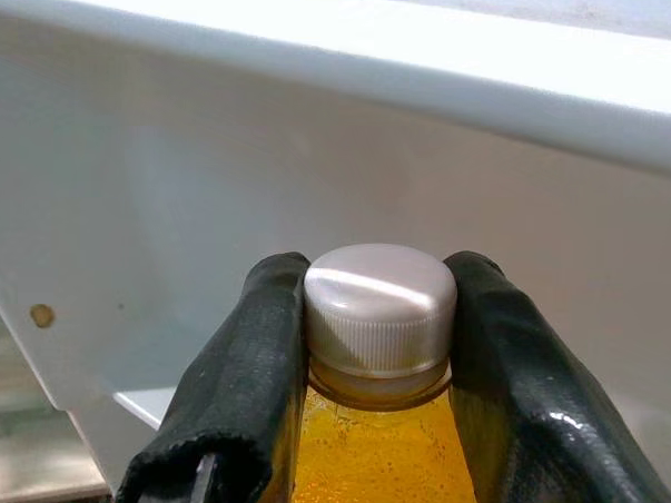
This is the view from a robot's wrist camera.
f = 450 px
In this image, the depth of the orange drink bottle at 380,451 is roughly 0.084 metres.
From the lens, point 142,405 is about 0.239 metres away.
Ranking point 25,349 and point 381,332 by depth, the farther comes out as point 25,349.
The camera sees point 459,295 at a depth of 0.080 metres.
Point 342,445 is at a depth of 0.083 metres.
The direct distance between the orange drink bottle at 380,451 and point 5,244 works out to 0.193 metres.
